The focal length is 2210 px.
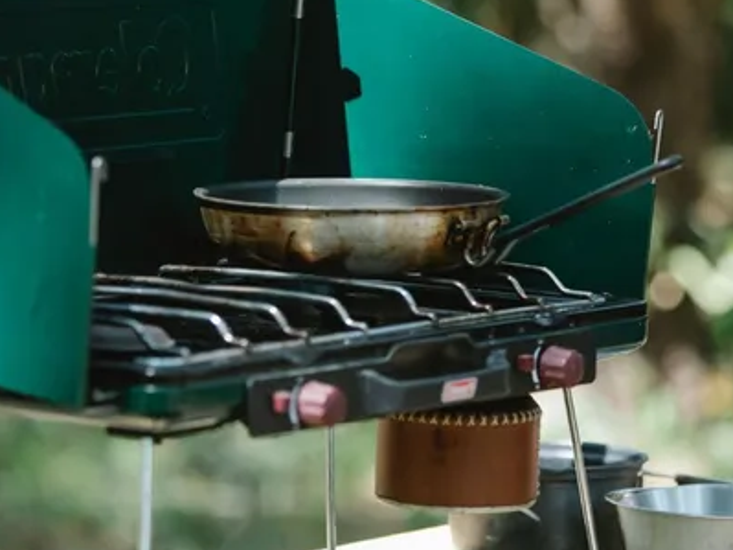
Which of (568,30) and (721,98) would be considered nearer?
(568,30)

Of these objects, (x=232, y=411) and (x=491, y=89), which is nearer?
(x=232, y=411)

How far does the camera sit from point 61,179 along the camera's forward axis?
2.19m

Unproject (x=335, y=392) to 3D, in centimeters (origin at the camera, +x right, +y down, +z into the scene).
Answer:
(-3, 12, 234)

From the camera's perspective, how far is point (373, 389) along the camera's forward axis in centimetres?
240

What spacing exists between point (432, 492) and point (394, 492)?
7 centimetres

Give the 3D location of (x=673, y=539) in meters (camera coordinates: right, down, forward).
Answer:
(0.41, 0.36, 2.98)

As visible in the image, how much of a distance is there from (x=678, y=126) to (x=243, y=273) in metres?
3.55

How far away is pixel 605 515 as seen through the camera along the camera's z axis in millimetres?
3196

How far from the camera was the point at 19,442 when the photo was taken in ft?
19.5

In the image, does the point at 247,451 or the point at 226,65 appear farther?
the point at 247,451

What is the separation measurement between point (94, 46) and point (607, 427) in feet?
10.1

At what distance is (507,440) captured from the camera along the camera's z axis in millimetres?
2822

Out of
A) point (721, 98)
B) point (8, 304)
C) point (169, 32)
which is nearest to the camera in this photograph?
point (8, 304)

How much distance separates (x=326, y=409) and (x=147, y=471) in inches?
7.9

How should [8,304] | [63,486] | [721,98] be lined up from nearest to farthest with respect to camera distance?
[8,304] < [63,486] < [721,98]

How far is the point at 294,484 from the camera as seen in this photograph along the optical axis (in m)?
5.97

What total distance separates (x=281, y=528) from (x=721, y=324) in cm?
164

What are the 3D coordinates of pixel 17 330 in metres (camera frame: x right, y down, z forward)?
(-0.35, 0.06, 2.24)

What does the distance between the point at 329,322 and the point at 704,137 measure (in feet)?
12.0

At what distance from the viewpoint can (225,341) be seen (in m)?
2.37

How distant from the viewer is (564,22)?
5977mm

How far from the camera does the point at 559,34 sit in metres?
6.03
